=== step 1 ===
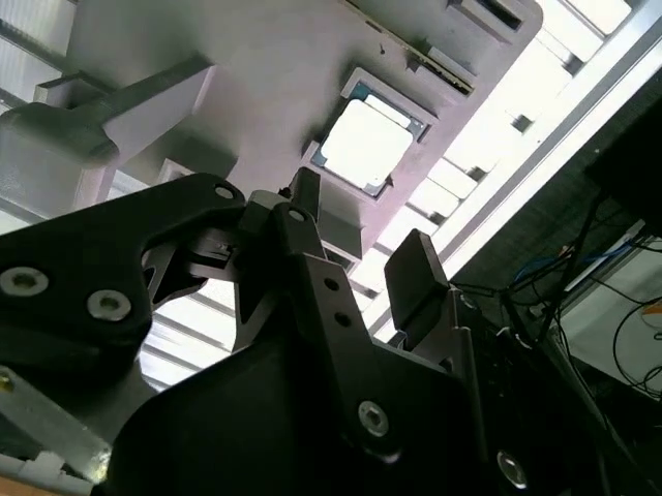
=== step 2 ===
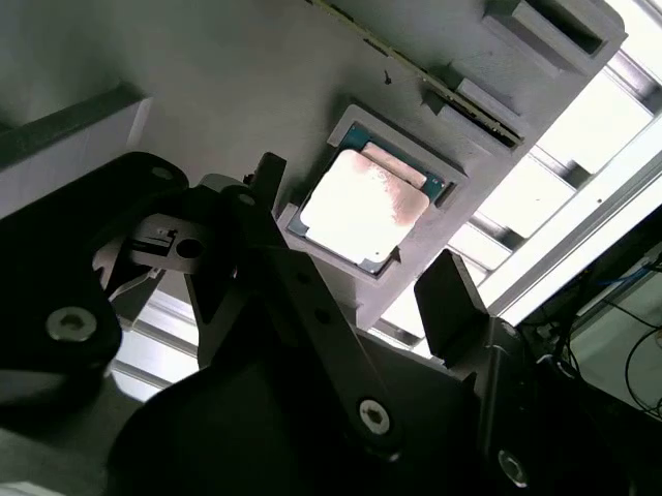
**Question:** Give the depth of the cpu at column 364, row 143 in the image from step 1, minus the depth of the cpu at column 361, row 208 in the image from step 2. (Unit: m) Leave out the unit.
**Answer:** 0.068

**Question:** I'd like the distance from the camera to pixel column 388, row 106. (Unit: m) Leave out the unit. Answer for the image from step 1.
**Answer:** 0.227

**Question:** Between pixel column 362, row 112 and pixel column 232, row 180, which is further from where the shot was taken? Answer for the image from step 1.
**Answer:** pixel column 232, row 180

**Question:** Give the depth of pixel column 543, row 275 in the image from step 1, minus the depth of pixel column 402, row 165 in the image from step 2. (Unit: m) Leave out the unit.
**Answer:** 1.005

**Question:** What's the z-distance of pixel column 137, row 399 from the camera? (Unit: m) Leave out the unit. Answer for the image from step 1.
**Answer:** 0.066

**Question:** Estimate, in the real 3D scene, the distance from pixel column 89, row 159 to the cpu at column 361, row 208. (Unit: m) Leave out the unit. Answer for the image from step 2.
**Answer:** 0.101

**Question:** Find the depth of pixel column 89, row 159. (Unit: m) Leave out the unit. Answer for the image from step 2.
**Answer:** 0.139

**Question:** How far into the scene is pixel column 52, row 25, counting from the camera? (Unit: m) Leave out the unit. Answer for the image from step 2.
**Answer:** 0.151

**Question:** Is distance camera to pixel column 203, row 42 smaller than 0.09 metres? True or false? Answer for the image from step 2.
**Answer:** false

